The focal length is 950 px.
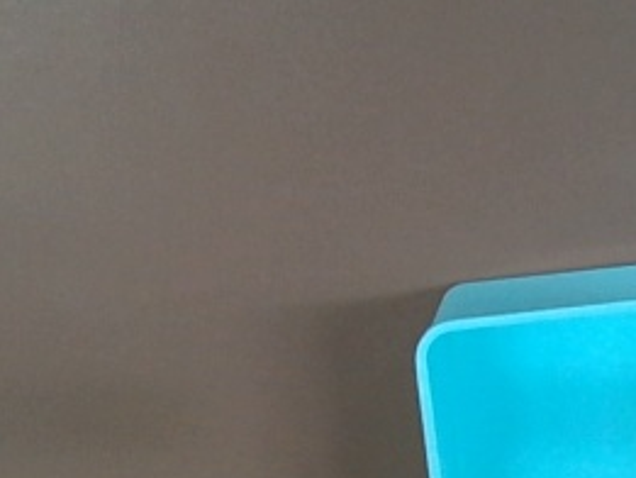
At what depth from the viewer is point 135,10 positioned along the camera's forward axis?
1.437ft

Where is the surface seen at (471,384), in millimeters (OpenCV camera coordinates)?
(74, 70, 448)

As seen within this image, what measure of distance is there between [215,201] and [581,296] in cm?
17.7

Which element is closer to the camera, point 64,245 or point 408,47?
point 408,47

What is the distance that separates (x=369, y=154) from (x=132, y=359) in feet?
0.503

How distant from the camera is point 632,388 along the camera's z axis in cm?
44.0

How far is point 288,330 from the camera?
0.456 m

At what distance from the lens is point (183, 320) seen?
0.461 metres

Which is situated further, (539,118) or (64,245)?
(64,245)

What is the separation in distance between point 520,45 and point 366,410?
187 mm

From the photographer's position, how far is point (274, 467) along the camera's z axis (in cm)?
46.9

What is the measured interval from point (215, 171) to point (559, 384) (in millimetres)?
191

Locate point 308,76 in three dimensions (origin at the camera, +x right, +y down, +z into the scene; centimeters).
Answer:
(-0.4, -7.2, 43.4)

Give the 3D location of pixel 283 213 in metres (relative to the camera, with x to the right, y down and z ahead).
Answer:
(-0.015, -0.011, 0.446)

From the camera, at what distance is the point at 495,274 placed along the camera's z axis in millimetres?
440

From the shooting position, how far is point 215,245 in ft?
1.485

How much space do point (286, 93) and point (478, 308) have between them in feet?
0.460

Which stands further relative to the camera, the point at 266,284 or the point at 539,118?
the point at 266,284

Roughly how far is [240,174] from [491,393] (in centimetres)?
15.8

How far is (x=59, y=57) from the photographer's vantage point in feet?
1.462

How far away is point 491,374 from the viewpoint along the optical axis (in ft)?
1.463
